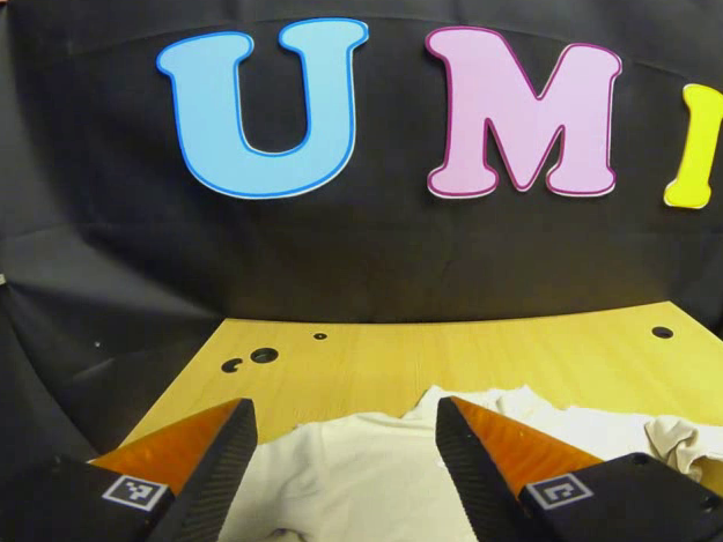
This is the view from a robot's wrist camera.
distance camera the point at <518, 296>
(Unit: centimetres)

That's 68.5 centimetres.

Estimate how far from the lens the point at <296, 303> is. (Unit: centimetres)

About 71.2 centimetres from the camera.

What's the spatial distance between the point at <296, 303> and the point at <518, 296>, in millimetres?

roughly 437 millimetres

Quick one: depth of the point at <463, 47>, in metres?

Maybe 0.439 metres.

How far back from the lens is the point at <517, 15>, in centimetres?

Maybe 40.6 centimetres.

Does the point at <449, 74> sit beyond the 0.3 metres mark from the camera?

Yes

